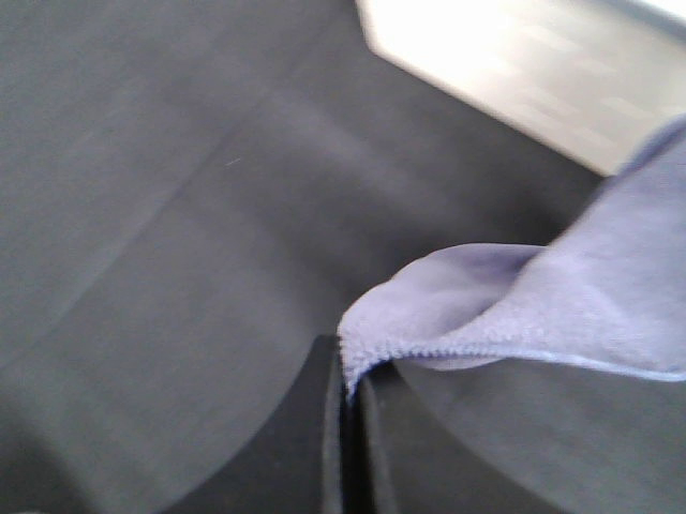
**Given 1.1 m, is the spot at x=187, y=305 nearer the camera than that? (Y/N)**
Y.

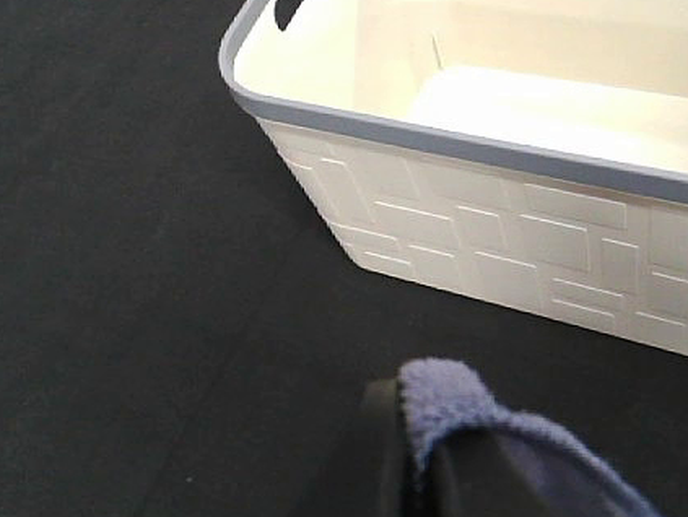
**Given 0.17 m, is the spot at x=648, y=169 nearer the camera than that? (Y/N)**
N.

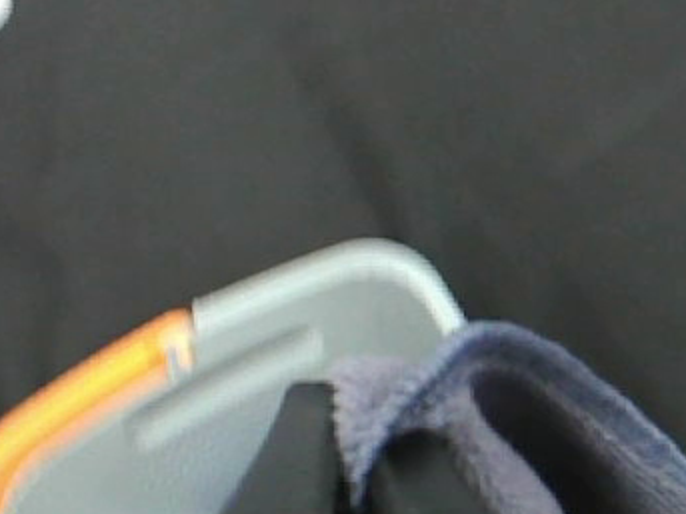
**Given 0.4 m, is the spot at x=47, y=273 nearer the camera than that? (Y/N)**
N.

